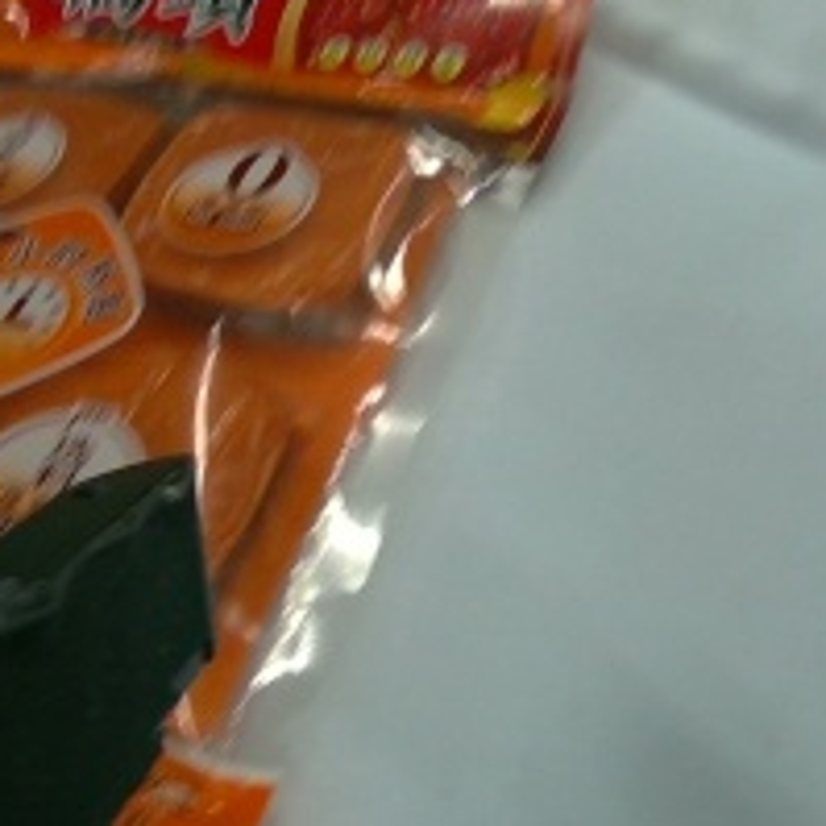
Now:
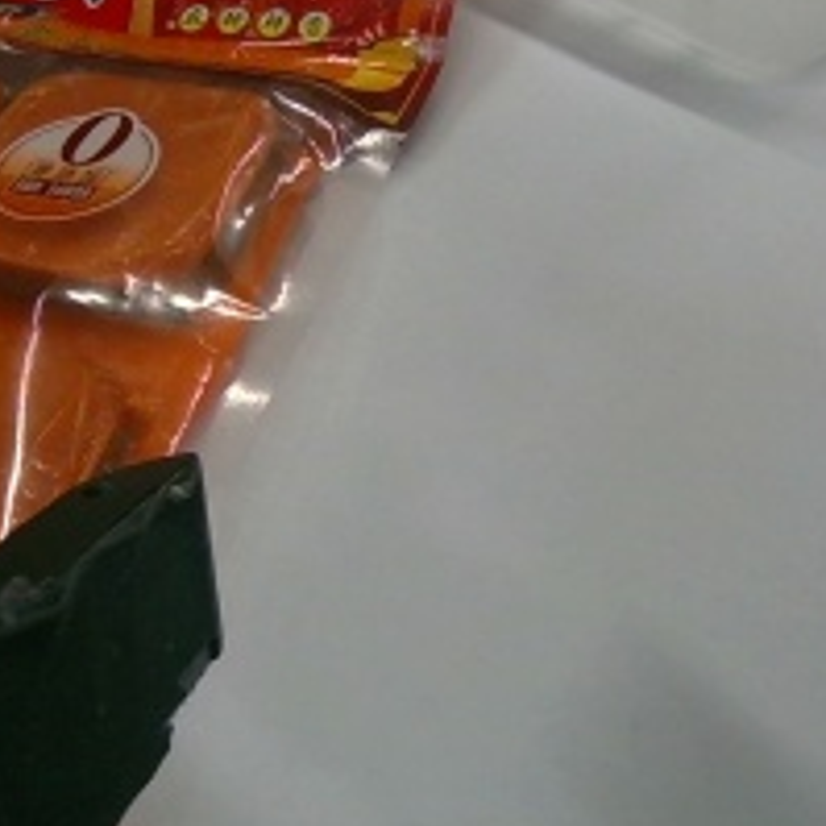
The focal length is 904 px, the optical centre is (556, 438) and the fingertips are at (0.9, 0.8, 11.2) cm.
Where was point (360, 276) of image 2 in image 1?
[495, 305]
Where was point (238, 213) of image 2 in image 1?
[386, 244]
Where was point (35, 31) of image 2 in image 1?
[184, 66]
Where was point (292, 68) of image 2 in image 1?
[427, 106]
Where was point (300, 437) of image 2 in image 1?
[442, 456]
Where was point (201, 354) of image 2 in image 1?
[358, 377]
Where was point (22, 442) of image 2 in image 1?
[204, 456]
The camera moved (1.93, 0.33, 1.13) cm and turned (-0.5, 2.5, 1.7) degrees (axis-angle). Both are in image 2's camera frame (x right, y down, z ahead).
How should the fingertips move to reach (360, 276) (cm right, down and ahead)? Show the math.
In image 1: (495, 305)
Lens distortion: small
With the camera's turn undone = (495, 305) rotated by (0.5, -2.5, -1.7) degrees = (451, 299)
Disparity in x = 451 - 360 = 91 px
Pixels from centre = 451 - 556 = -105 px
Depth = (focal length * move right - pixels from centre * move ahead) / disparity = (904 * 1.93 - (-105) * 1.13) / 91 = (1744.72 - (-118.65)) / 91 = 1863.37 / 91 = 20.5 cm
Right of the camera = (x - centre x) * depth / focal length = (360 - 556) * 20.5 / 904 = -4.4 cm
Down from the camera = (y - centre y) * depth / focal length = (276 - 438) * 20.5 / 904 = -3.7 cm
From the fingertips = (right, down, depth) - fingertips = (-4.4, -3.7, 20.5) - (0.9, 0.8, 11.2) = (-5.3, -4.5, 9.3) cm
Would the fingertips close on that exact spot? no
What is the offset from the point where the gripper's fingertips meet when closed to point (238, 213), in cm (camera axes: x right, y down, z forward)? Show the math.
In image 1: (386, 244)
Lens distortion: small
With the camera's turn undone = (386, 244) rotated by (0.5, -2.5, -1.7) degrees = (339, 240)
Disparity in x = 339 - 238 = 101 px
Pixels from centre = 339 - 556 = -217 px
Depth = (focal length * move right - pixels from centre * move ahead) / disparity = (904 * 1.93 - (-217) * 1.13) / 101 = (1744.72 - (-245.21)) / 101 = 1989.93 / 101 = 19.7 cm
Right of the camera = (x - centre x) * depth / focal length = (238 - 556) * 19.7 / 904 = -6.9 cm
Down from the camera = (y - centre y) * depth / focal length = (213 - 438) * 19.7 / 904 = -4.9 cm
From the fingertips = (right, down, depth) - fingertips = (-6.9, -4.9, 19.7) - (0.9, 0.8, 11.2) = (-7.8, -5.7, 8.5) cm
Would the fingertips close on that exact spot? no
